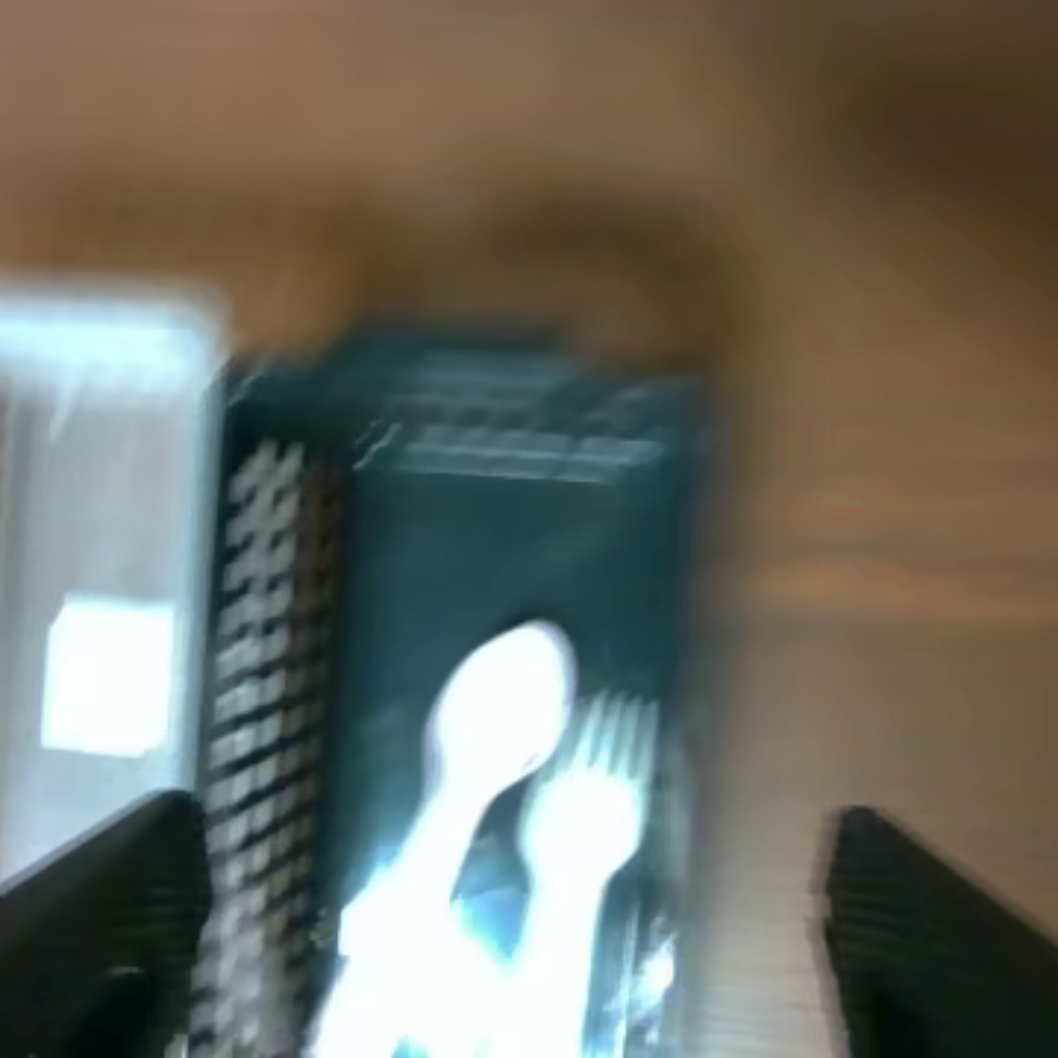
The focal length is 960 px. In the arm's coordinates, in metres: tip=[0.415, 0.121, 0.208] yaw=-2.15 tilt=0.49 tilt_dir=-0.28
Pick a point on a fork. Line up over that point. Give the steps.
Fork: pixel (583, 821)
Where the gripper would land: (617, 657)
Offset right in the picture ≈ -0.010 m
Offset up in the picture ≈ -0.053 m
Picture right, in the arm's axes = (cos(yaw), sin(yaw)) = (cos(-2.15), sin(-2.15)) = (-0.547, -0.837)
Picture up, in the arm's axes = (-sin(yaw), cos(yaw)) = (0.837, -0.547)
Move = offset right × picture right + offset up × picture up = -0.010 × (-0.547, -0.837) + (-0.053) × (0.837, -0.547) = (-0.039, 0.037) m
Goal = tip + move = (0.415, 0.121) + (-0.039, 0.037) = (0.376, 0.158) m
Length of the move = √((-0.039)² + 0.037²) = 0.054 m
Lined up to begin with (within 0.02 m)? 0.054 ≥ 0.02, so no
